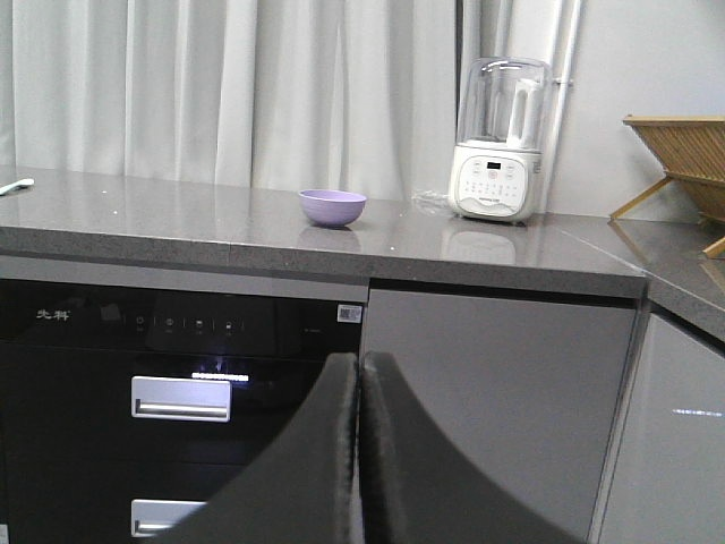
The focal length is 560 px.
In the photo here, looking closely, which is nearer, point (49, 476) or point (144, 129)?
point (49, 476)

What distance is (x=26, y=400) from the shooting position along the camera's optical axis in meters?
0.948

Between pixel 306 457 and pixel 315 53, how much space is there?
1.388 meters

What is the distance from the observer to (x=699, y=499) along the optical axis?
0.749 meters

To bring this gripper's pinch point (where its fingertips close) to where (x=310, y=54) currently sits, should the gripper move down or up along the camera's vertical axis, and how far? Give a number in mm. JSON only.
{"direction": "up", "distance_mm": 512}

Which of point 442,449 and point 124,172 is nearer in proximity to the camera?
point 442,449

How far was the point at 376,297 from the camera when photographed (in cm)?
93.7

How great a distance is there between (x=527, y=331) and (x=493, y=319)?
0.062 meters

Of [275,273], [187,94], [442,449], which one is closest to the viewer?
[442,449]

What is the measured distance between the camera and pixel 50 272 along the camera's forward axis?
2.938 ft

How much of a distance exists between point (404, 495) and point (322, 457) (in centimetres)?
1.4

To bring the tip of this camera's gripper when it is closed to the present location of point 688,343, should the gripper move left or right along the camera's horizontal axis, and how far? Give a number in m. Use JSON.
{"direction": "right", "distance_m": 0.466}

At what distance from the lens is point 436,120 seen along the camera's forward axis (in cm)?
139.8

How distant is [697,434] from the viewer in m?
0.782

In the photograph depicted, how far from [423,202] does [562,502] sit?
736 mm

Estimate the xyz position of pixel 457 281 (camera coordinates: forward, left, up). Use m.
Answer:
(0.876, -0.149, -0.043)

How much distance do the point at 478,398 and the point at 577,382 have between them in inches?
6.58

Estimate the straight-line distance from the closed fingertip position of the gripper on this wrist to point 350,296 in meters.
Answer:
0.817

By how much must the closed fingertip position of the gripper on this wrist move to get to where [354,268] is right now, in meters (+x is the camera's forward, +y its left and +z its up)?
(0.787, 0.012, 0.008)

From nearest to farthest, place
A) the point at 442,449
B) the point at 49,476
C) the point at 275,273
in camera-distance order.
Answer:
the point at 442,449, the point at 275,273, the point at 49,476

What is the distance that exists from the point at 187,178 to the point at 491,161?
79.7 cm

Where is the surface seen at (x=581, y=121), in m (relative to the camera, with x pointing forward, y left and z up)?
(1.372, -0.535, 0.322)

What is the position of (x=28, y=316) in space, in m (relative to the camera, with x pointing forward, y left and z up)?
(0.914, 0.536, -0.101)

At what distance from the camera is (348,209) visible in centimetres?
104.5

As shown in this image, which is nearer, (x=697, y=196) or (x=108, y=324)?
(x=108, y=324)

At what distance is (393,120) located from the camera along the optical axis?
138.9 centimetres

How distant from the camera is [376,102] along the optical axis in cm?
137.4
